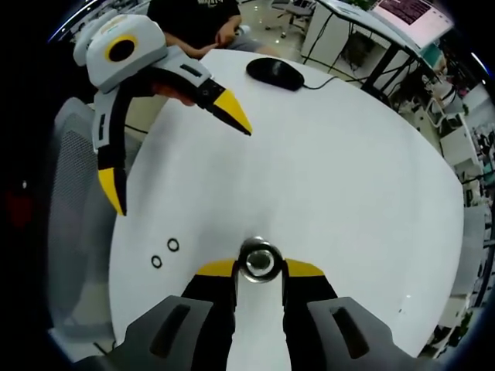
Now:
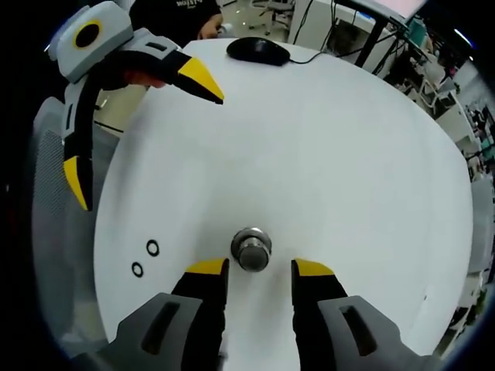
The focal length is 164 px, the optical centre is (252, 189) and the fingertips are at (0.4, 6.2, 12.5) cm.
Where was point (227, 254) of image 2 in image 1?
[236, 254]
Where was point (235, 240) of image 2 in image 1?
[245, 246]
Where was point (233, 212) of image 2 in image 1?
[243, 221]
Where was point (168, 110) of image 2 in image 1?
[191, 123]
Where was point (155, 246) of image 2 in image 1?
[175, 243]
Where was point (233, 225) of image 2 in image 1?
[242, 230]
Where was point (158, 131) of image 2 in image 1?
[182, 142]
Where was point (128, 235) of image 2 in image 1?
[149, 231]
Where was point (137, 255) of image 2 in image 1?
[157, 249]
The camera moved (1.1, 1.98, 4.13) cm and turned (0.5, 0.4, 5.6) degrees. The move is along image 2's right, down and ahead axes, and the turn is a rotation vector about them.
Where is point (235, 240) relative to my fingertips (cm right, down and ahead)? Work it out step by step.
In image 1: (245, 246)
Lens distortion: too large to triangulate
Estimated depth ~ 13.9 cm
Right of the camera ~ -1.5 cm
Down from the camera ~ 4.5 cm
From the fingertips = (right, down, depth) - fingertips = (-1.5, 4.5, 13.9) - (0.4, 6.2, 12.5) = (-1.9, -1.7, 1.4) cm
Between the fingers? maybe
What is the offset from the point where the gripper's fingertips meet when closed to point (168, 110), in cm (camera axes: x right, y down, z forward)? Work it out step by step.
In image 1: (191, 123)
Lens distortion: too large to triangulate
Estimated depth ~ 19.0 cm
Right of the camera ~ -11.9 cm
Down from the camera ~ -11.2 cm
From the fingertips = (right, down, depth) - fingertips = (-11.9, -11.2, 19.0) - (0.4, 6.2, 12.5) = (-12.3, -17.4, 6.5) cm
Between the fingers? no
